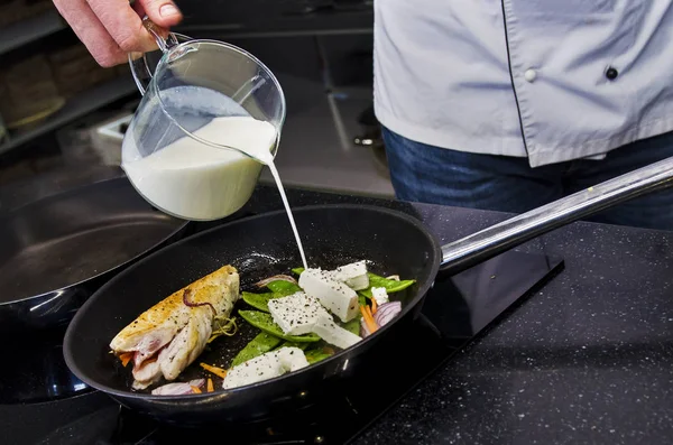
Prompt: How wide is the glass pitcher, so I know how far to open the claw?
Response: 0.105 m

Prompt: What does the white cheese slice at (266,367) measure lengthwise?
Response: 0.057 m

